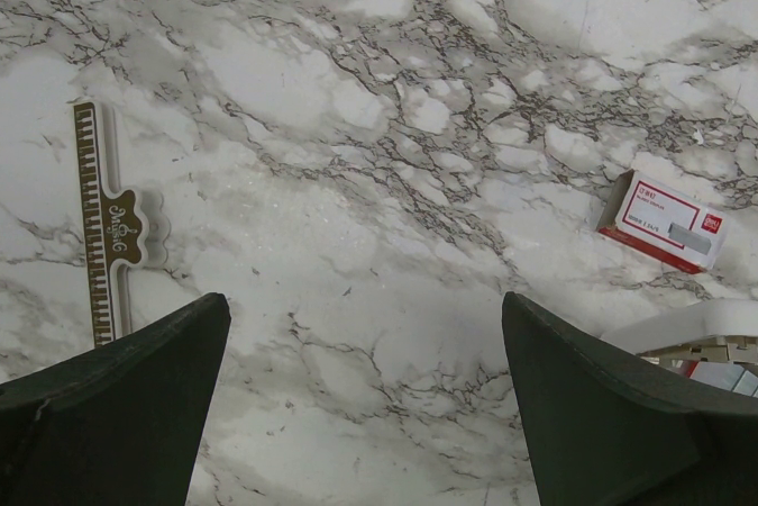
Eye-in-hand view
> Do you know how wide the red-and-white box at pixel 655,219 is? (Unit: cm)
4.0 cm
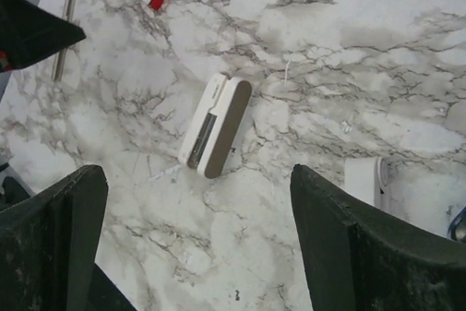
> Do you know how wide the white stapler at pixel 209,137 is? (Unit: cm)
4.4 cm
